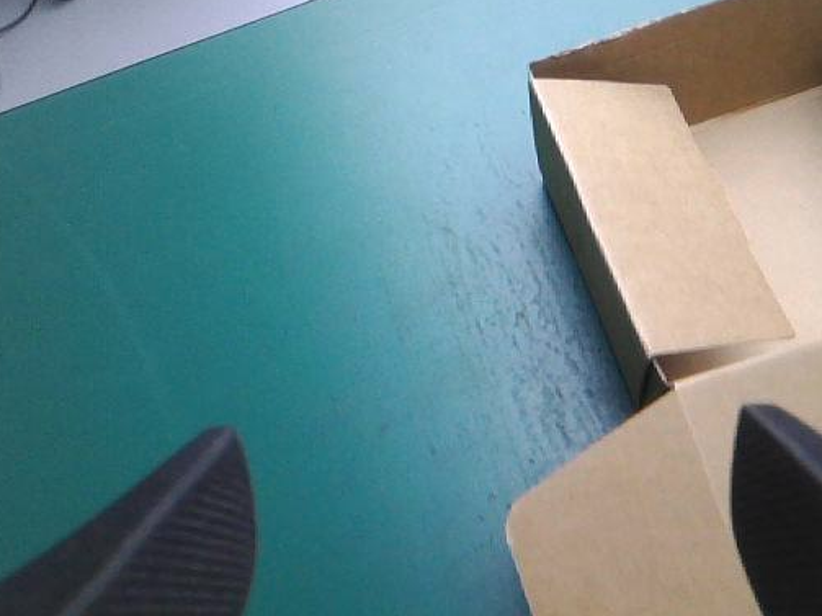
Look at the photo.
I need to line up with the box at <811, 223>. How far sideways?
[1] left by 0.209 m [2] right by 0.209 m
2
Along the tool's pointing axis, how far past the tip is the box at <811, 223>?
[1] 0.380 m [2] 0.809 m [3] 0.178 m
1
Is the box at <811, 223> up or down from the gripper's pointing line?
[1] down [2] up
1
